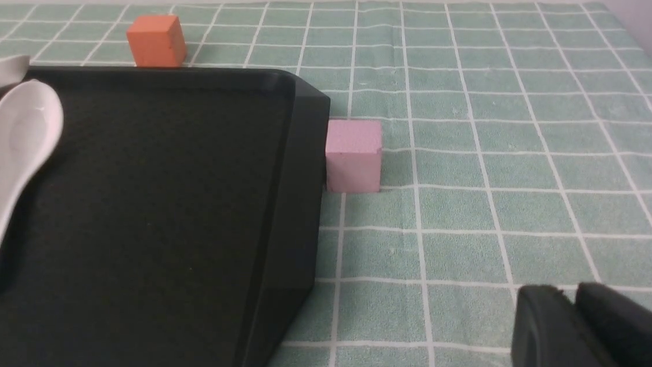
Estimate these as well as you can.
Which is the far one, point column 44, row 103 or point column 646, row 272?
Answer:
point column 44, row 103
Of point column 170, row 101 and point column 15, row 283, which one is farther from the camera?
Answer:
point column 170, row 101
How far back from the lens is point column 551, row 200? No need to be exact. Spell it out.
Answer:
thirty-two centimetres
